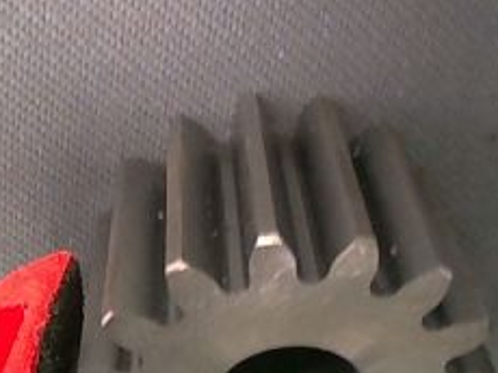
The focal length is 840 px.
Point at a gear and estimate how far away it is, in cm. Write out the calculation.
Position in the image: (286, 332)
Edge pixels: (87, 335), (471, 278)
Span in the image = √((471 - 87)² + (335 - 278)²) = 388 px
Physical span ≈ 3.9 cm
Depth = focal length · physical span / span in the image = 840 · 3.9 / 388 = 8.4 cm
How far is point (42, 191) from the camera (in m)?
0.100
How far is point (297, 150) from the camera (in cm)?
9.4
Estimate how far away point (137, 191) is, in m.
0.094
